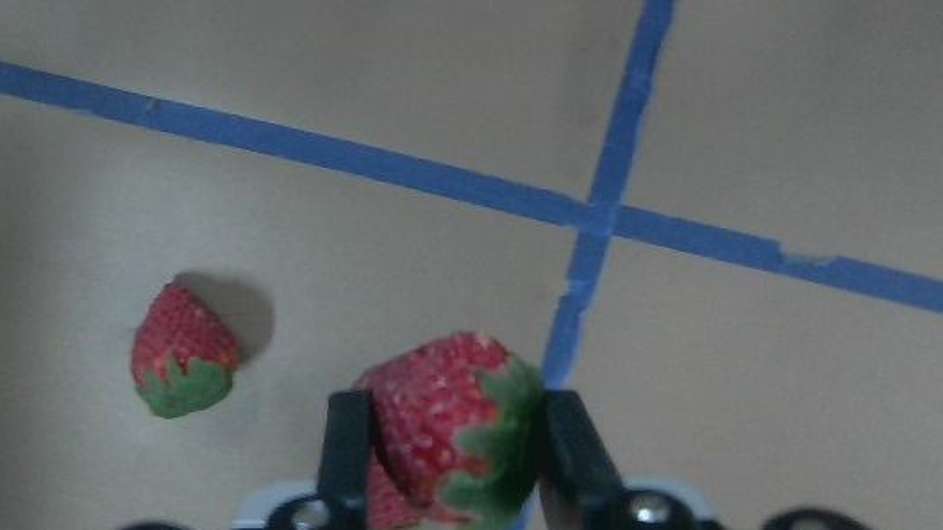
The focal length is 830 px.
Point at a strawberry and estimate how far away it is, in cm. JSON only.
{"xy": [184, 352], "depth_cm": 23.6}
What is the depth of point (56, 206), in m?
0.259
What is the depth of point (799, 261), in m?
0.246
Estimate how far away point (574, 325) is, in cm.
25.4
